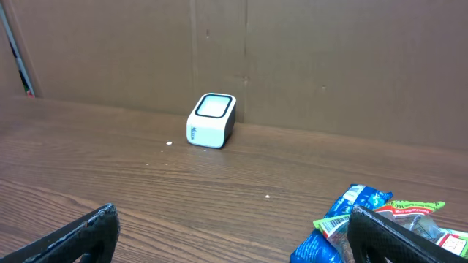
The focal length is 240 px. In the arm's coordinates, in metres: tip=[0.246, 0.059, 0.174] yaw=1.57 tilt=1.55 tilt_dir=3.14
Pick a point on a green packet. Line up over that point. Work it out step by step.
Green packet: at (417, 208)
Going straight down, the gripper lands: below the picture
Offset right in the picture ≈ 0.208 m
Offset up in the picture ≈ 0.130 m
Picture right, in the arm's axes = (cos(yaw), sin(yaw)) = (cos(1.57), sin(1.57)) = (0.001, 1.000)
Picture up, in the arm's axes = (-sin(yaw), cos(yaw)) = (-1.000, 0.001)
Move = offset right × picture right + offset up × picture up = 0.208 × (0.001, 1.000) + 0.130 × (-1.000, 0.001) = (-0.130, 0.208) m
Goal = tip + move = (0.246, 0.059) + (-0.130, 0.208) = (0.116, 0.267) m
Length of the move = √((-0.130)² + 0.208²) = 0.245 m
Lined up before moving (within 0.02 m)? 0.245 ≥ 0.02, so no
